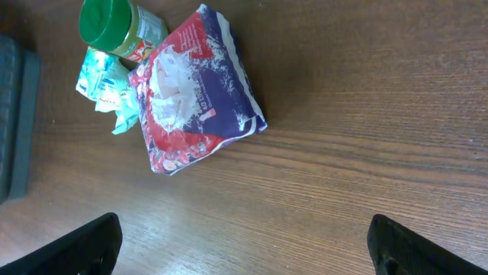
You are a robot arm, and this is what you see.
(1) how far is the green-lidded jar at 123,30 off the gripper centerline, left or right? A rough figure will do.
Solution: left 0.13 m
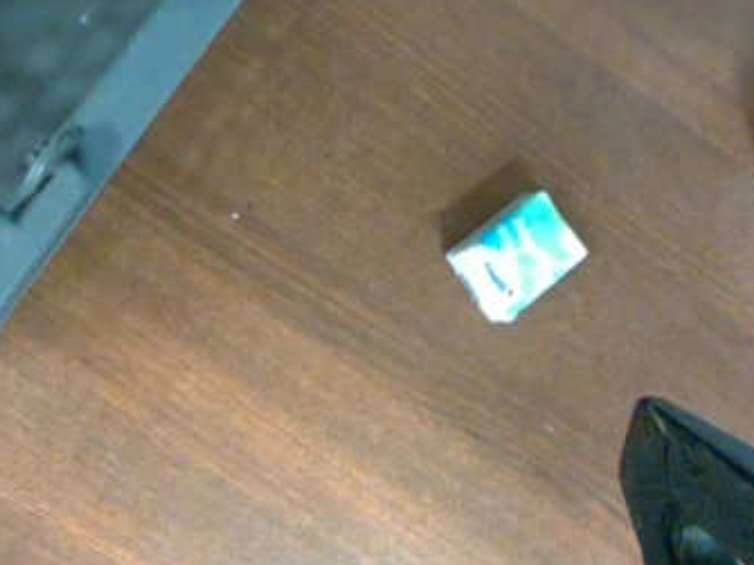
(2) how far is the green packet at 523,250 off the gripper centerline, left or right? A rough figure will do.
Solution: right 0.16 m
